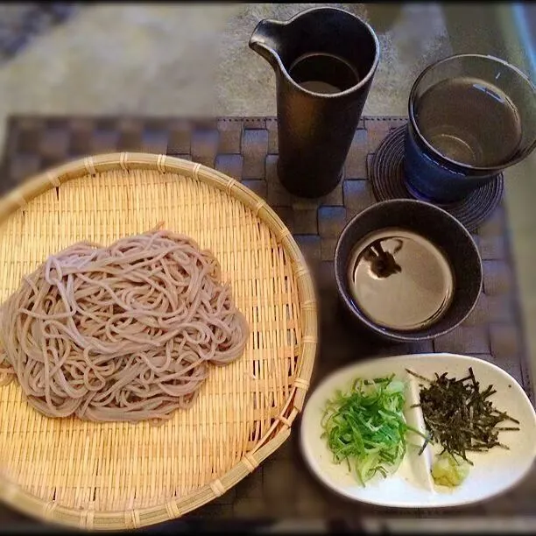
Question: Measure the bowl rim near <362, 316> to the chopped green onion near <368, 426>, straight line.
Answer: 65 mm

Question: Guess how far the dried seaweed garnish is from the lens.
Answer: 568 mm

Question: Give me the range from the camera to the bowl rim near <362, 316>.
Answer: 549 mm

Question: Measure the straight-line distance from the black coaster near <398, 186> to the black ceramic pitcher near <316, 91>.
Answer: 95 mm

Question: Report the depth value at the ceramic dipping sauce bowl.
Answer: 592 mm

Question: the depth at the chopped green onion?
Answer: 554 mm

Question: What's the range from the camera to the black ceramic pitcher?
Answer: 576 mm

